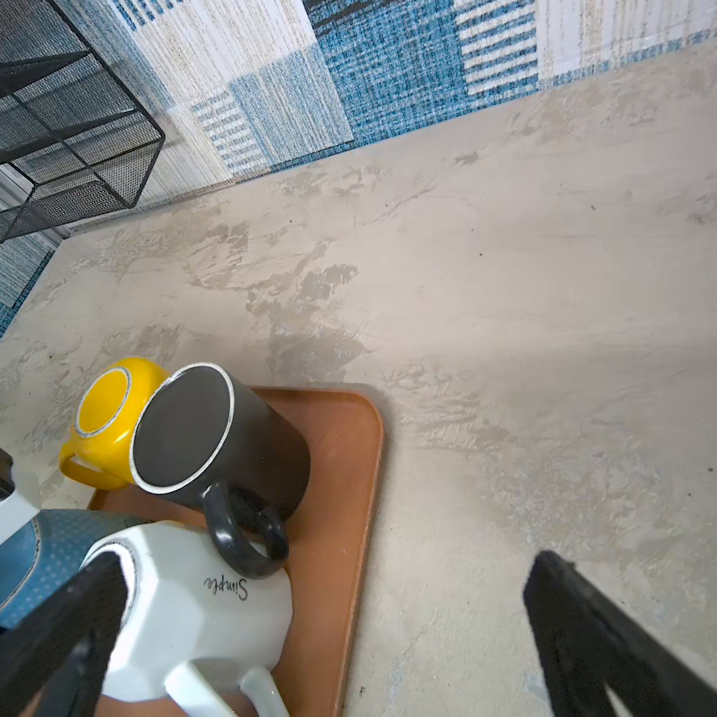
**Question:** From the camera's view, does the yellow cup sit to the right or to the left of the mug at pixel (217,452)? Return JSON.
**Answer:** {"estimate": "left"}

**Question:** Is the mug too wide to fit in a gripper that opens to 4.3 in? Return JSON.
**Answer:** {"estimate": false}

